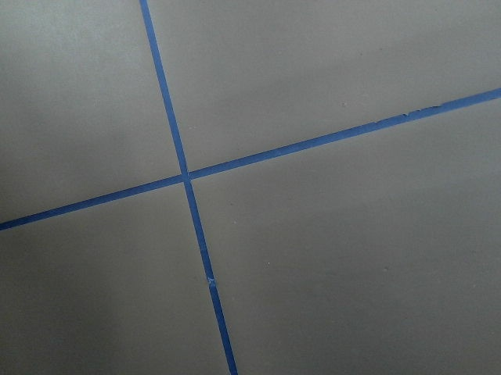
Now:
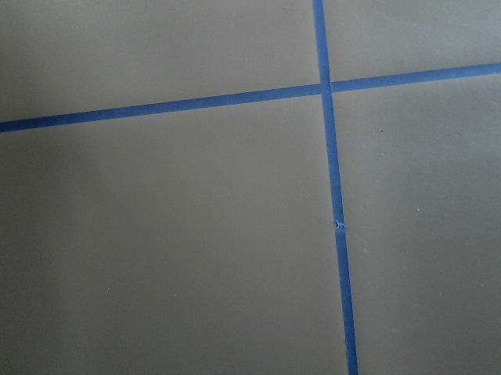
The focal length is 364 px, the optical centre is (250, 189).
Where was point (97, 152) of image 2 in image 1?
[41, 242]
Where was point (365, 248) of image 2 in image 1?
[233, 297]
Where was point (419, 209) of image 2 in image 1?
[269, 262]
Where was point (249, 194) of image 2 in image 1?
[143, 263]
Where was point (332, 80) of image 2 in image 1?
[189, 171]
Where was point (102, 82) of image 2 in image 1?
[39, 193]
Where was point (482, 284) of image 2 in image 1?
[332, 321]
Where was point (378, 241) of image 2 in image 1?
[242, 290]
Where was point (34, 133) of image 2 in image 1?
[2, 233]
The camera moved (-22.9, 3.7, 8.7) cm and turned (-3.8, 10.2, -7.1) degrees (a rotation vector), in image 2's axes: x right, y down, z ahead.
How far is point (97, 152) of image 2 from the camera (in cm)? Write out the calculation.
In image 1: (41, 242)
Lens distortion: small
Corrected for the turn = (41, 242) rotated by (3.8, -10.2, 7.1) degrees = (-59, 189)
Disparity in x = -59 - 97 = -156 px
Pixels from centre = -59 - 250 = -309 px
Depth = (focal length * move right - pixels from centre * move ahead) / disparity = (364 * (-22.9) - (-309) * 8.7) / (-156) = (-8335.6 - (-2688.3)) / (-156) = -5647.3 / (-156) = 36.2 cm
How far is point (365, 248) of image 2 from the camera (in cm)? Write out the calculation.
In image 1: (233, 297)
Lens distortion: small
Corrected for the turn = (233, 297) rotated by (3.8, -10.2, 7.1) degrees = (156, 267)
Disparity in x = 156 - 365 = -209 px
Pixels from centre = 156 - 250 = -94 px
Depth = (focal length * move right - pixels from centre * move ahead) / disparity = (364 * (-22.9) - (-94) * 8.7) / (-209) = (-8335.6 - (-817.8)) / (-209) = -7517.8 / (-209) = 36.0 cm
